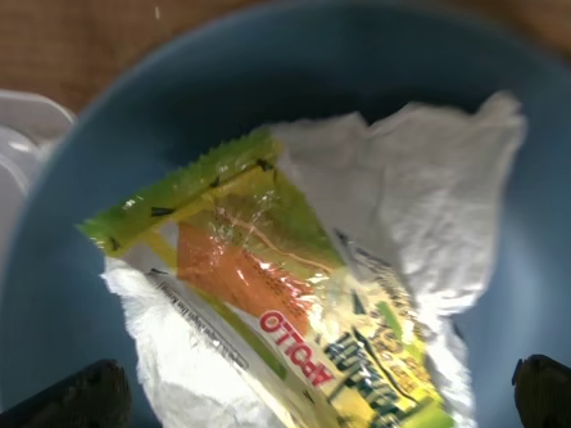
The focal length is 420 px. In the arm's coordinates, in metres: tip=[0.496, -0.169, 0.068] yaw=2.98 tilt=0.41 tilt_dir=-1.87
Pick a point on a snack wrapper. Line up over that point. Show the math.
Snack wrapper: at (280, 278)
Spot straight below the gripper: (308, 332)
Error right in the picture ≈ -0.009 m
Error up in the picture ≈ 0.019 m
Picture right, in the arm's axes = (cos(yaw), sin(yaw)) = (cos(2.98), sin(2.98)) = (-0.987, 0.161)
Picture up, in the arm's axes = (-sin(yaw), cos(yaw)) = (-0.161, -0.987)
Move = error right × picture right + error up × picture up = -0.009 × (-0.987, 0.161) + 0.019 × (-0.161, -0.987) = (0.006, -0.020) m
Target = tip + move = (0.496, -0.169) + (0.006, -0.020) = (0.502, -0.189) m
Length of the move = √(0.006² + (-0.020)²) = 0.021 m
Lined up already (within 0.02 m)? 0.021 ≥ 0.02, so no
